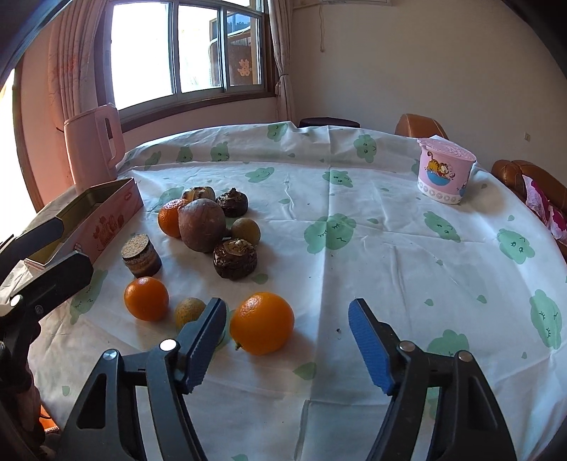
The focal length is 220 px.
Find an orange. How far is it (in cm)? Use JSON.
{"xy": [262, 322], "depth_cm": 11.0}
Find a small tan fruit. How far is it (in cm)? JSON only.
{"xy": [189, 311], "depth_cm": 12.3}
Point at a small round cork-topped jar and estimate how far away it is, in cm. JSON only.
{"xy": [141, 256], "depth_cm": 16.0}
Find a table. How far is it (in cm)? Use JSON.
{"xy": [390, 248], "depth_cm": 19.1}
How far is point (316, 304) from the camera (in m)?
0.15
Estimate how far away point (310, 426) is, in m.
0.08
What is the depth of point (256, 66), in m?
1.70
